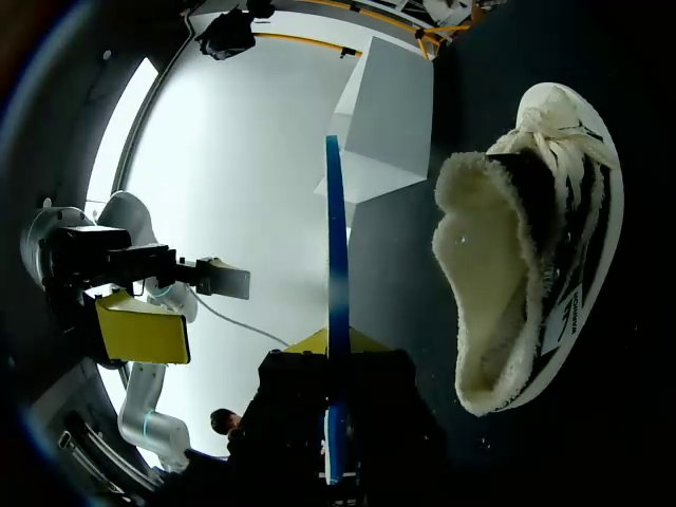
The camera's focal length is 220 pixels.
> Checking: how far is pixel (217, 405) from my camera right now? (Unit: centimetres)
138.0 centimetres.
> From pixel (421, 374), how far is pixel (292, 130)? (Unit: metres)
1.602 metres.
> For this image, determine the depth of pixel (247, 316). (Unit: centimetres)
150.0 centimetres.
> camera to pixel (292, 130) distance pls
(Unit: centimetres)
139.9 centimetres.
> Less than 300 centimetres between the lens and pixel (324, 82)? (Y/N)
Y.
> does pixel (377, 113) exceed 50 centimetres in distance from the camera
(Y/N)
N.
